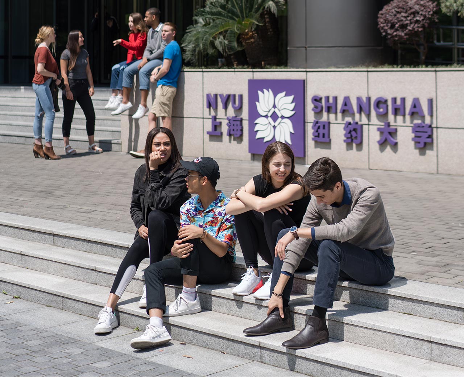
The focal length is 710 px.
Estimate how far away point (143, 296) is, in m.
5.414
